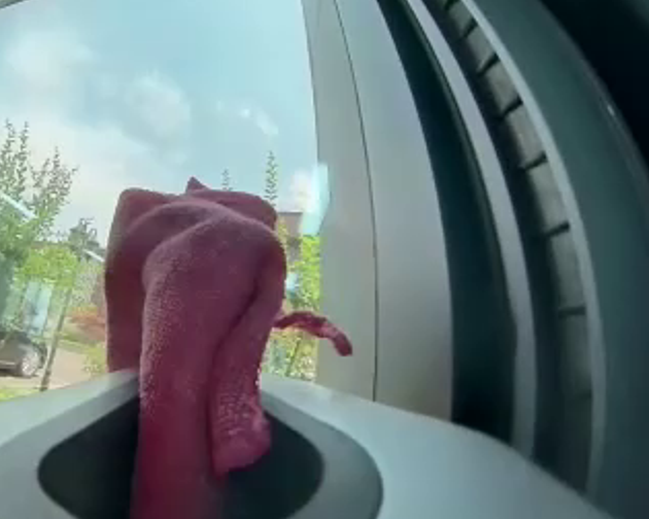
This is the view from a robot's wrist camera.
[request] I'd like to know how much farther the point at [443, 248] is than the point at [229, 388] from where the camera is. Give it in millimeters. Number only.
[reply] 25
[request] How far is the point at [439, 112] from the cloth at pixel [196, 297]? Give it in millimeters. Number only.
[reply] 90
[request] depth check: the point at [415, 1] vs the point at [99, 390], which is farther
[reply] point at [415, 1]
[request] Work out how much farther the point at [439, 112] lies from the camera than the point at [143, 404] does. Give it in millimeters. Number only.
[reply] 38
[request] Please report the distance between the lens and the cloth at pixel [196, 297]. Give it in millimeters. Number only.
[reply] 63
